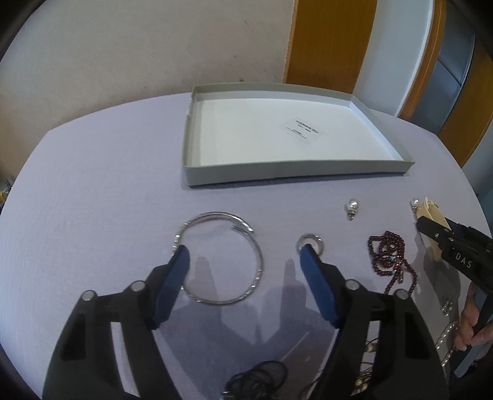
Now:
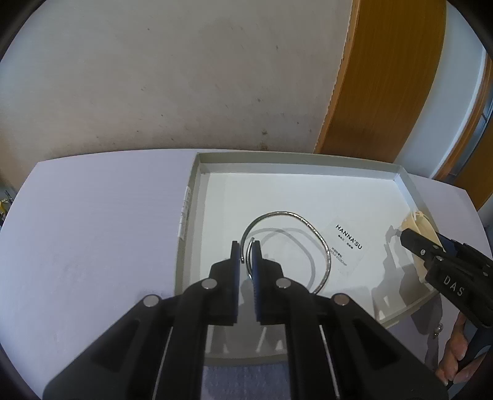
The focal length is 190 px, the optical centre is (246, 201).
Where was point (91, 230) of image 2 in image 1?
[112, 142]
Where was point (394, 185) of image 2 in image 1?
[349, 110]
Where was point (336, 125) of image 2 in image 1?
[294, 69]
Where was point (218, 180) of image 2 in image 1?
[210, 105]
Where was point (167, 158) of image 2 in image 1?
[170, 98]
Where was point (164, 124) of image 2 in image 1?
[166, 79]
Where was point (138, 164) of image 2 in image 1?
[148, 104]
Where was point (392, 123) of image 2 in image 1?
[340, 65]
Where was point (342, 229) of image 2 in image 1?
[300, 122]
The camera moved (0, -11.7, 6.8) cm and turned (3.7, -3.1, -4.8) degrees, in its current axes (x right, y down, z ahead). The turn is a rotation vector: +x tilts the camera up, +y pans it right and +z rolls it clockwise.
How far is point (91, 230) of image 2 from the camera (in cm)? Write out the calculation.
In image 1: (112, 142)
Lens distortion: too large to triangulate
Estimated depth ≈ 15.4 cm
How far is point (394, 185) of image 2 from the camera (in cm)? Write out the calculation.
In image 1: (349, 110)
Lens distortion: too large to triangulate
Estimated depth ≈ 22.8 cm
